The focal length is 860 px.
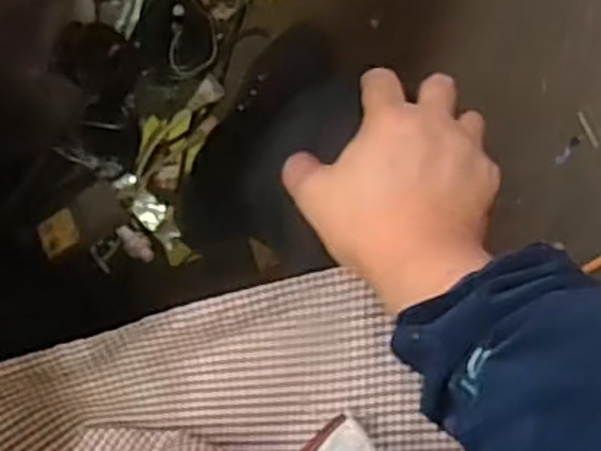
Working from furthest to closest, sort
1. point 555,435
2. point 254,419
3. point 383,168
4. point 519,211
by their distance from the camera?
point 519,211 → point 254,419 → point 383,168 → point 555,435

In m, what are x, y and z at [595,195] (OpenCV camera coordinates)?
(0.358, -0.033, 1.069)

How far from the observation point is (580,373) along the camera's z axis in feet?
1.133

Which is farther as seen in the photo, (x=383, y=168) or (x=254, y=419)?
(x=254, y=419)

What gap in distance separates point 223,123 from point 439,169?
588 millimetres

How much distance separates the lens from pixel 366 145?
1.676ft

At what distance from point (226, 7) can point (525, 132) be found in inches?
15.34

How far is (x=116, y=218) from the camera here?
1037 mm

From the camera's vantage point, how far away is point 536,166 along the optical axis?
1072mm

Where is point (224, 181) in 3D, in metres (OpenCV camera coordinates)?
(-0.094, -0.052, 1.070)

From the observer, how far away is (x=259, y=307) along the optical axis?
1.788 ft

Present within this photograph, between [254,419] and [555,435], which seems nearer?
[555,435]

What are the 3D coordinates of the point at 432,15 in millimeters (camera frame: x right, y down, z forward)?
(160, -253, 1092)

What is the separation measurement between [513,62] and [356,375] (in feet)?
2.212

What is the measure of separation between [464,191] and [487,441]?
0.172 meters

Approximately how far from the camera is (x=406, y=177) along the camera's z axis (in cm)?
49.8

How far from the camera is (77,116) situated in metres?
0.989

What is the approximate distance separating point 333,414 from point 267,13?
656mm

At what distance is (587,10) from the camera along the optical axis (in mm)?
1083

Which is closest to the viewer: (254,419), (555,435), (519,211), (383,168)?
(555,435)

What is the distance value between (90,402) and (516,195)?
66.2cm

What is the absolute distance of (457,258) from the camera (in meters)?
0.484
